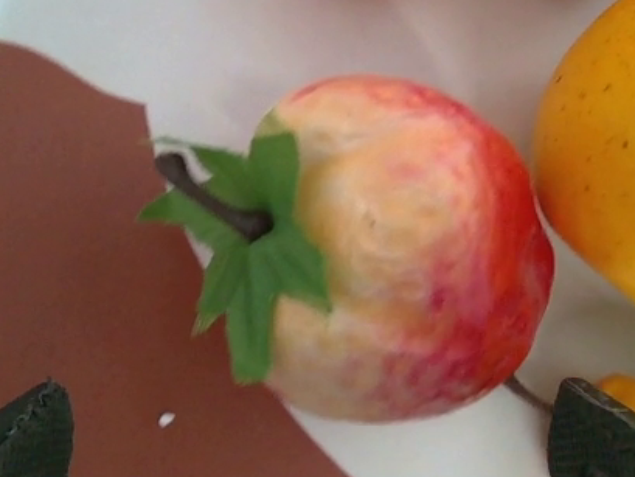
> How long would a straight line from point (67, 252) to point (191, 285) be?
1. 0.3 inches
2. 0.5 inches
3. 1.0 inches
3
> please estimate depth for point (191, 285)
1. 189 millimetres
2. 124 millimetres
2
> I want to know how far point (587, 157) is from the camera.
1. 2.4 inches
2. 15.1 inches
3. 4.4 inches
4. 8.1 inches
3
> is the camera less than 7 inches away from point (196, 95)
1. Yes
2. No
1
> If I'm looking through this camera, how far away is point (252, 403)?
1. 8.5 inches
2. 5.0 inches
2
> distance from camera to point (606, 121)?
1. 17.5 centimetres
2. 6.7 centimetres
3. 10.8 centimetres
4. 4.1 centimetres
3
